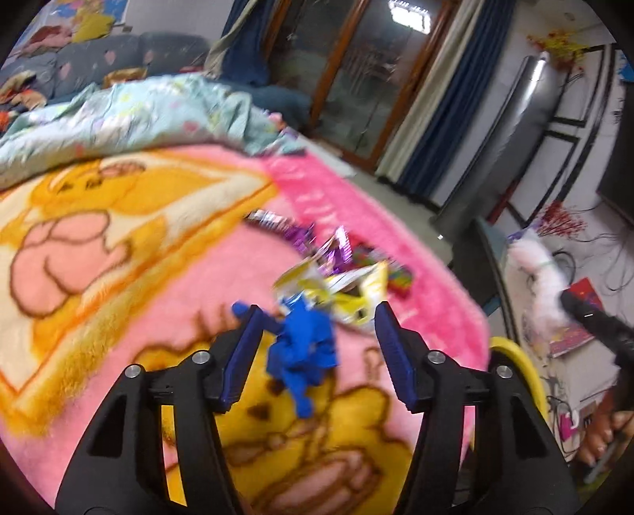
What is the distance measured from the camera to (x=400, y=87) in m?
1.837

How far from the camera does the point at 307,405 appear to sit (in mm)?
123

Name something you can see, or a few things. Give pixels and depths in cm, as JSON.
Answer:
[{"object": "pink cartoon-print plush blanket", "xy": [119, 285], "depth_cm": 14.3}, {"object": "crumpled blue plastic scrap", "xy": [303, 353], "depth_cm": 12.4}, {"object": "torn yellow-and-white snack wrapper", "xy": [341, 291], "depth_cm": 20.3}]

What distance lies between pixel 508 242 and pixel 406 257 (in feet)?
3.929

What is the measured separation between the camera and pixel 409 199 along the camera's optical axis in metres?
2.118

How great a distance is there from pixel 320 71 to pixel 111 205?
2522 millimetres

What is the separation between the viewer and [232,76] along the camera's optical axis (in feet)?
5.718

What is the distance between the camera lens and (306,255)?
249 millimetres

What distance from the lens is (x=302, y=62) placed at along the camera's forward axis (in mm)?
1982

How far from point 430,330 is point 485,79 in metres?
2.166

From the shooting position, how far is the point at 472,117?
1.470 m

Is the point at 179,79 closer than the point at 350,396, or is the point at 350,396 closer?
the point at 350,396

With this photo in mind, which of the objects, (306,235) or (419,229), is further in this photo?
(419,229)

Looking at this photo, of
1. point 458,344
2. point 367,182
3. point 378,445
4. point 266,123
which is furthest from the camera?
point 367,182

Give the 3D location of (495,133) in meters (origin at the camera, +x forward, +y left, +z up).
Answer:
(1.276, -1.315, 0.875)

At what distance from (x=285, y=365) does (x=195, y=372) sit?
71 millimetres

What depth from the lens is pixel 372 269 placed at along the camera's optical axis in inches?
9.13

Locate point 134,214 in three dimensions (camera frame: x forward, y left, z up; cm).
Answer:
(21.1, 20.0, 4.1)
